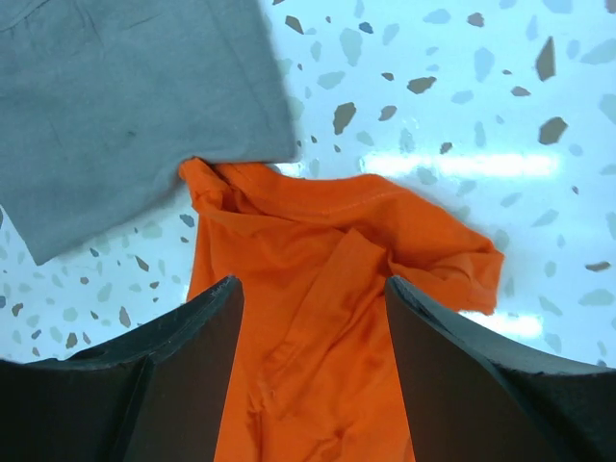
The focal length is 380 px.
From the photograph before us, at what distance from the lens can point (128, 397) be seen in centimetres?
6.0

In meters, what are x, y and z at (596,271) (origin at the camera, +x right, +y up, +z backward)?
(0.189, -0.024, -0.252)

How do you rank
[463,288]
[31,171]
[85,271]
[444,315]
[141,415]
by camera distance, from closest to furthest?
[141,415] → [444,315] → [463,288] → [31,171] → [85,271]

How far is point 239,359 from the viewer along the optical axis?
0.32 meters

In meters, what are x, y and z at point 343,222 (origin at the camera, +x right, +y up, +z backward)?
(0.020, 0.010, -0.272)

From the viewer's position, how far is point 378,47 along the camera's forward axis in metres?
0.27

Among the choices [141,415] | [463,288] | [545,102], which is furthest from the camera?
[545,102]

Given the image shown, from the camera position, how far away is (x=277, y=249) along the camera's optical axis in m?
0.29

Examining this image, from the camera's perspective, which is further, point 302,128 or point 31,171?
point 31,171

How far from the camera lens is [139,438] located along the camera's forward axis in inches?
2.61

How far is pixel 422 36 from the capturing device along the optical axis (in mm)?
259

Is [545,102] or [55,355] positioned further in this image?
[55,355]

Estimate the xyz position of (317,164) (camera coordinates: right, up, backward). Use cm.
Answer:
(0.1, 5.6, -29.1)

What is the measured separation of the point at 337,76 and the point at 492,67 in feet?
0.35

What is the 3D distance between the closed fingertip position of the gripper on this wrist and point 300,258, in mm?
140

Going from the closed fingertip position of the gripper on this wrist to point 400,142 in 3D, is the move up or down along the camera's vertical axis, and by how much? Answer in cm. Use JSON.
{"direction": "up", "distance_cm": 8.6}

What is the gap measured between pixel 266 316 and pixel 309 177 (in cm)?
11.6

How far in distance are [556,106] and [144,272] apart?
351 mm

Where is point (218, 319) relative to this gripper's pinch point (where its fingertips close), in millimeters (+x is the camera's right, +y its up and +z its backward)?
(-27, -7, 37)

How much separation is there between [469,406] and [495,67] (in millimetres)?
249

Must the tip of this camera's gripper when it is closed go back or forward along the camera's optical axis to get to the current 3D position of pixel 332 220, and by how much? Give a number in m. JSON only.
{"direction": "forward", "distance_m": 0.124}

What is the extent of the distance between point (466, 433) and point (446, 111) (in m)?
0.24

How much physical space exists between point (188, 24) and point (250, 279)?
0.20 m

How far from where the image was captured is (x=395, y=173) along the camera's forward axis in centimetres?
27.7

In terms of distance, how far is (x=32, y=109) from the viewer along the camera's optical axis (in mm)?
331

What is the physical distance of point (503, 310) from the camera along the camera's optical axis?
27.0 cm

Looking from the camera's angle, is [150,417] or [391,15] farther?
[391,15]
